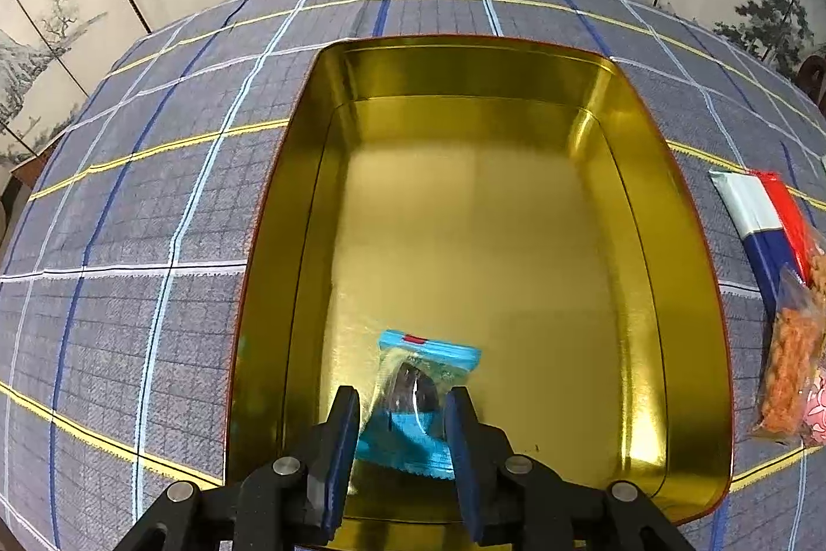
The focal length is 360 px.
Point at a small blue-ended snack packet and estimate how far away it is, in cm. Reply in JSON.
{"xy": [403, 431], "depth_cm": 11.5}
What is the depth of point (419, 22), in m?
0.25
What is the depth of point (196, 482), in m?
0.14
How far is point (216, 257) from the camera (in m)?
0.18
